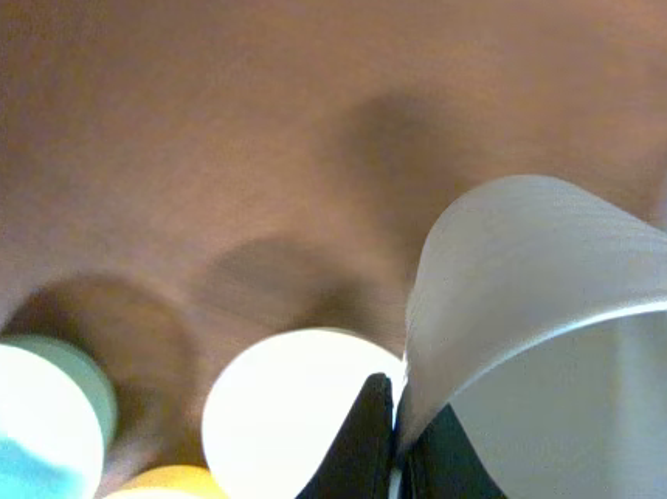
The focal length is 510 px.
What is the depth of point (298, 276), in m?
0.325
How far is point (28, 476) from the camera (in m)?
0.313
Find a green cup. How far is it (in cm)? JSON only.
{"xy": [51, 349], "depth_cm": 28.7}
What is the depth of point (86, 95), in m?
0.301
